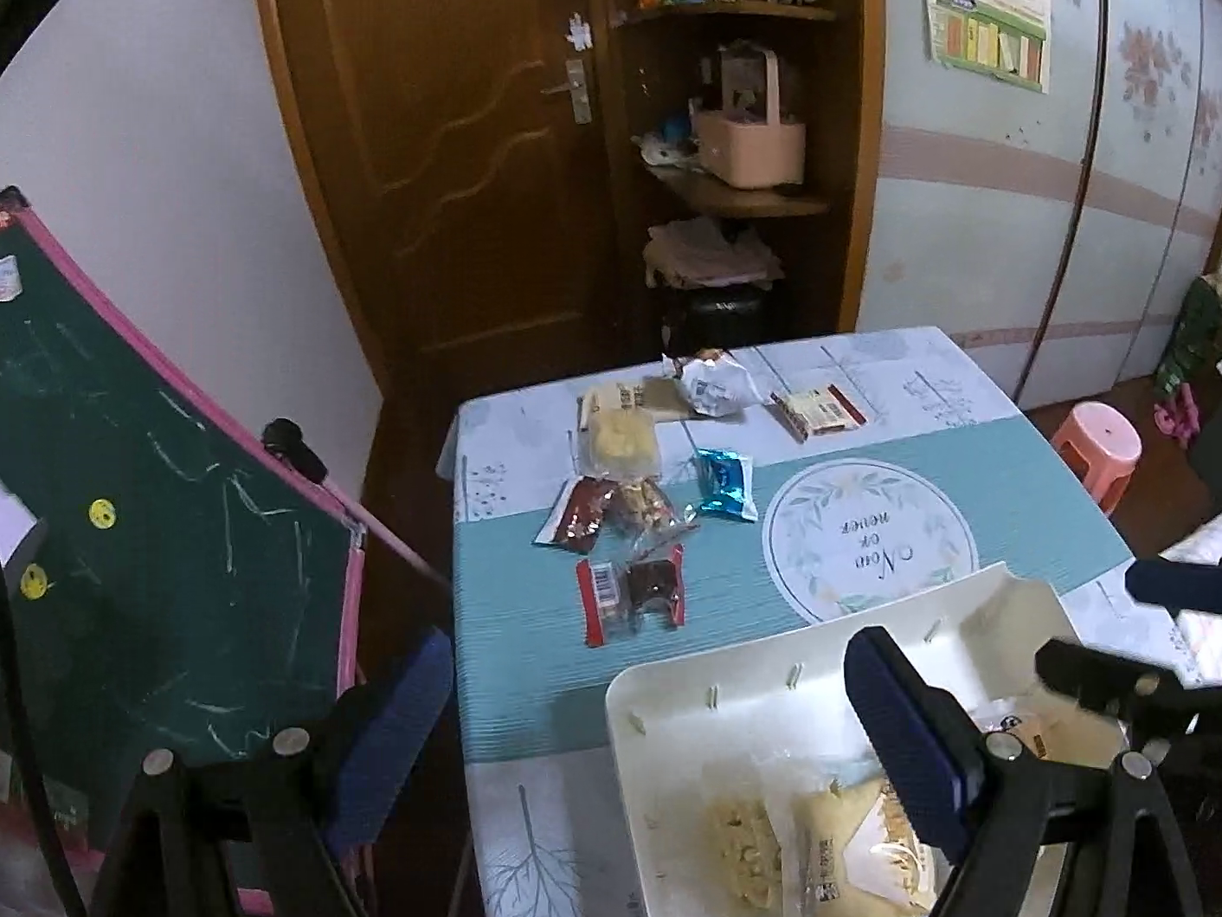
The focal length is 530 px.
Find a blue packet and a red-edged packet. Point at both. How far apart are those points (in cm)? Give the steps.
Blue packet: pixel (724, 474), depth: about 47.1 cm
Red-edged packet: pixel (619, 595), depth: about 41.7 cm
Gap across the image: about 13.4 cm
Depth gap = 47.1 - 41.7 = 5.4 cm
Distance = sqrt(gap across the image^2 + depth gap^2) = sqrt(13.4^2 + 5.4^2) = 14.4 cm
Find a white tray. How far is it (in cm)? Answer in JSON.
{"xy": [993, 618], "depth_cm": 34.2}
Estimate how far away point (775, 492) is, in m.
0.478
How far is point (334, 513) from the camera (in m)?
0.612
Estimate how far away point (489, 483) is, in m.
0.512
